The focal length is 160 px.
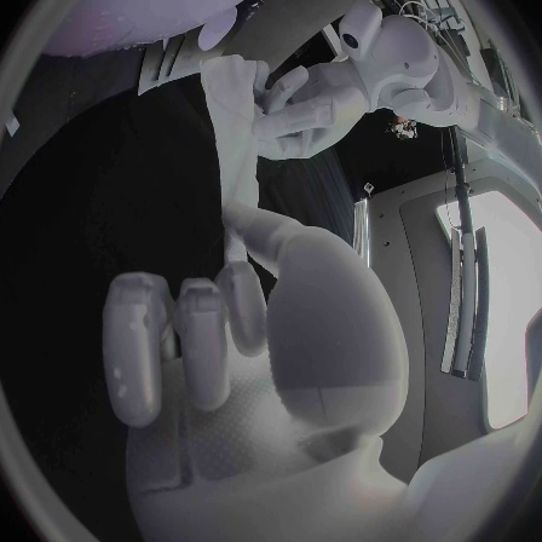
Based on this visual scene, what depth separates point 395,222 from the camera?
190.9 centimetres

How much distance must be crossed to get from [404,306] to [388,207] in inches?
58.96

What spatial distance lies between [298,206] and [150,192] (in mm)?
892

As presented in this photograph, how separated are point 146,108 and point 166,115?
0.272 ft

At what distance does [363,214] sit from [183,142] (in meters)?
2.696

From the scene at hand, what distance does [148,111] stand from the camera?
37.8 centimetres

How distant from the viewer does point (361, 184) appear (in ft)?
8.364

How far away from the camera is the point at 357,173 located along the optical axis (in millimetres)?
2464

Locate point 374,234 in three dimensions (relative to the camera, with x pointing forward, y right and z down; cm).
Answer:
(205.8, 149.7, -41.4)

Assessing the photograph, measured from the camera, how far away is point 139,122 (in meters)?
0.359

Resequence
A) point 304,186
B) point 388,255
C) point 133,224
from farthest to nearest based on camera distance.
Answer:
point 388,255, point 304,186, point 133,224

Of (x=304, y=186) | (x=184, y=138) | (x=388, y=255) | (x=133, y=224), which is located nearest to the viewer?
(x=133, y=224)

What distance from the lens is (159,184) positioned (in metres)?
0.425

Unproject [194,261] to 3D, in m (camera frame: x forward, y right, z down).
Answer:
(0.504, -0.255, -0.023)

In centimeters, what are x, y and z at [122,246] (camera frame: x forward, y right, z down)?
(33.4, -40.9, -5.1)

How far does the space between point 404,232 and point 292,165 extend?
1.733 metres

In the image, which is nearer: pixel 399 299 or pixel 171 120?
pixel 171 120

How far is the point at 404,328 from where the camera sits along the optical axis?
3.860ft

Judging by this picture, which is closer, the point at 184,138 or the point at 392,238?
the point at 184,138

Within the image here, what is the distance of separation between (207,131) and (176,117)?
5.91 inches

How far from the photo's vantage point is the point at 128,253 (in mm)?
347

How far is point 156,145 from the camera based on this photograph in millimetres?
414

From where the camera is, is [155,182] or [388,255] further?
[388,255]
